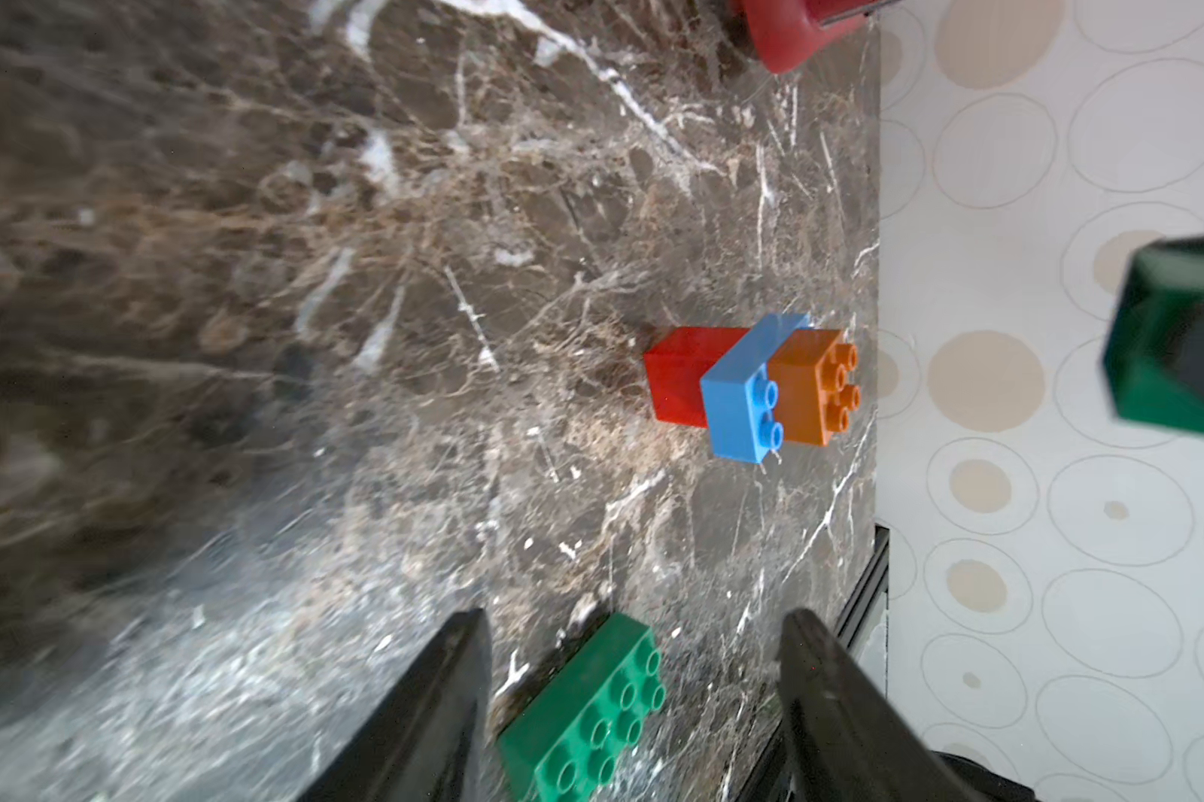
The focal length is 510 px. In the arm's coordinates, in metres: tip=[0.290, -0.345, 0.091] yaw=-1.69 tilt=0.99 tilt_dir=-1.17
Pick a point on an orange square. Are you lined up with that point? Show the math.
Orange square: at (813, 387)
Where the gripper would land, going straight down: (407, 536)
Gap right in the picture: about 0.109 m
Gap up in the picture: about 0.034 m
Picture right, in the arm's axes = (cos(yaw), sin(yaw)) = (cos(-1.69), sin(-1.69)) = (-0.119, -0.993)
Picture up, in the arm's axes = (-sin(yaw), cos(yaw)) = (0.993, -0.119)
Move = gap right * picture right + gap up * picture up = 0.109 * (-0.119, -0.993) + 0.034 * (0.993, -0.119) = (0.021, -0.112) m
Goal = tip + move = (0.290, -0.345) + (0.021, -0.112) = (0.311, -0.457) m
Distance to move = sqrt(0.021^2 + (-0.112)^2) = 0.114 m
Lined up (within 0.02 m)? 0.114 >= 0.02, so no
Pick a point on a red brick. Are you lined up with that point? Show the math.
Red brick: at (685, 376)
Where the gripper would land, going straight down: (407, 536)
Gap right in the picture: about 0.111 m
Gap up in the picture: about 0.035 m
Picture right, in the arm's axes = (cos(yaw), sin(yaw)) = (cos(-1.69), sin(-1.69)) = (-0.119, -0.993)
Picture up, in the arm's axes = (-sin(yaw), cos(yaw)) = (0.993, -0.119)
Move = gap right * picture right + gap up * picture up = 0.111 * (-0.119, -0.993) + 0.035 * (0.993, -0.119) = (0.022, -0.114) m
Goal = tip + move = (0.290, -0.345) + (0.022, -0.114) = (0.312, -0.459) m
Distance to move = sqrt(0.022^2 + (-0.114)^2) = 0.116 m
Lined up (within 0.02 m)? 0.116 >= 0.02, so no
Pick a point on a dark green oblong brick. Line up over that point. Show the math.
Dark green oblong brick: at (588, 712)
Where the gripper would land, going straight down: (407, 536)
Gap right in the picture: about 0.055 m
Gap up in the picture: about -0.072 m
Picture right, in the arm's axes = (cos(yaw), sin(yaw)) = (cos(-1.69), sin(-1.69)) = (-0.119, -0.993)
Picture up, in the arm's axes = (-sin(yaw), cos(yaw)) = (0.993, -0.119)
Move = gap right * picture right + gap up * picture up = 0.055 * (-0.119, -0.993) + (-0.072) * (0.993, -0.119) = (-0.078, -0.046) m
Goal = tip + move = (0.290, -0.345) + (-0.078, -0.046) = (0.212, -0.391) m
Distance to move = sqrt((-0.078)^2 + (-0.046)^2) = 0.091 m
Lined up before the move (within 0.02 m)? 0.091 >= 0.02, so no
